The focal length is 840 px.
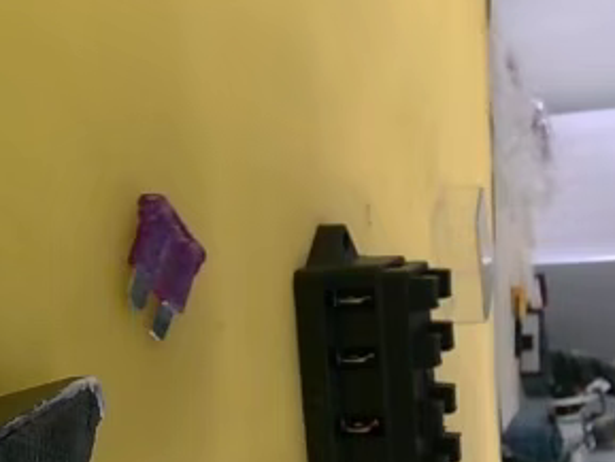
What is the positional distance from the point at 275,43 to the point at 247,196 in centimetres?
4.9

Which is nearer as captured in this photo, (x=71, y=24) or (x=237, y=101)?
(x=71, y=24)

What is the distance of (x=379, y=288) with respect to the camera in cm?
21.4

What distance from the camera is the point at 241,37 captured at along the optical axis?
0.195 meters

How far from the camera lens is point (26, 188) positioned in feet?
0.367

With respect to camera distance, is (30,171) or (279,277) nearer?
(30,171)

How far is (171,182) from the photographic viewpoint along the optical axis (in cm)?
15.2

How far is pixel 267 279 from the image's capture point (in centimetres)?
19.7

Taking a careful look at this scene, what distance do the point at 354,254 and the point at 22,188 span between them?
13.7cm

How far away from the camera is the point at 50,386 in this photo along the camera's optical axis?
0.296ft

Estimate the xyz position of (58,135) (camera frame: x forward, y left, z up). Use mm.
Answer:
(121, 35, 13)

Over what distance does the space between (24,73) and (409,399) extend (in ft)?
0.441

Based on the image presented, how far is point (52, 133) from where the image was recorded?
0.119 metres

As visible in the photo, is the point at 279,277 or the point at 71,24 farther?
the point at 279,277

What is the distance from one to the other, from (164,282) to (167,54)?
44mm

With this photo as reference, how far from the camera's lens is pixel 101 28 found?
13.6 centimetres

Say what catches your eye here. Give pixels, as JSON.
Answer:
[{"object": "faint clear cover", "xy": [471, 254]}]

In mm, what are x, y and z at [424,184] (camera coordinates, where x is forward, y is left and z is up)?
(395, -54, 21)
